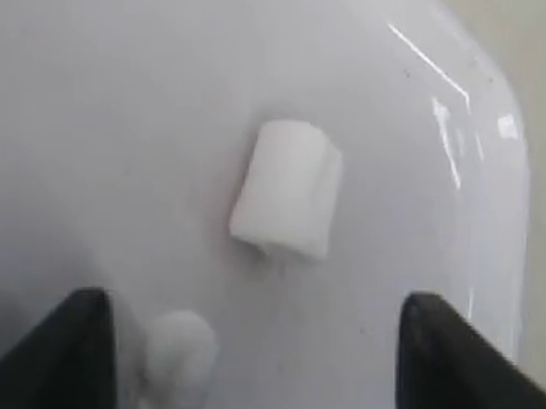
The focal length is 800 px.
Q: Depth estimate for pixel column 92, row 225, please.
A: 14.2 cm
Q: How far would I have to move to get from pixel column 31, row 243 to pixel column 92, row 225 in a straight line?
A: 1.3 cm
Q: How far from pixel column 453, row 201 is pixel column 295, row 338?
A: 8.4 cm
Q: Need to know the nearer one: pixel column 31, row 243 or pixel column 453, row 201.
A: Pixel column 31, row 243
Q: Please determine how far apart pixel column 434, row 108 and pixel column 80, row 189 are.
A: 13.0 cm
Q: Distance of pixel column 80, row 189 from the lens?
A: 14.1 cm
